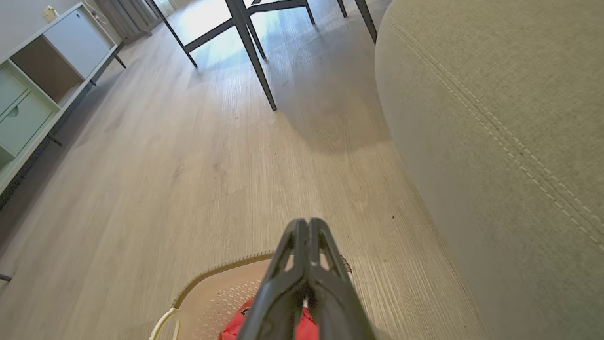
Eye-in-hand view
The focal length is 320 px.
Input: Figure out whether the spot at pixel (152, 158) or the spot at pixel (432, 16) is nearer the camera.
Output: The spot at pixel (432, 16).
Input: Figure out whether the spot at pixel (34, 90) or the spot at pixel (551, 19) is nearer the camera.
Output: The spot at pixel (551, 19).
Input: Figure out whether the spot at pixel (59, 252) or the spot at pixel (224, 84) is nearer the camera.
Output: The spot at pixel (59, 252).
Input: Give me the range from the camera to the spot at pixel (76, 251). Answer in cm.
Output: 104.3 cm.
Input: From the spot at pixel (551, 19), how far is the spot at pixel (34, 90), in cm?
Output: 218.2 cm.
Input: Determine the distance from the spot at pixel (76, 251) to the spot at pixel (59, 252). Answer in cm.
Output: 9.7 cm.
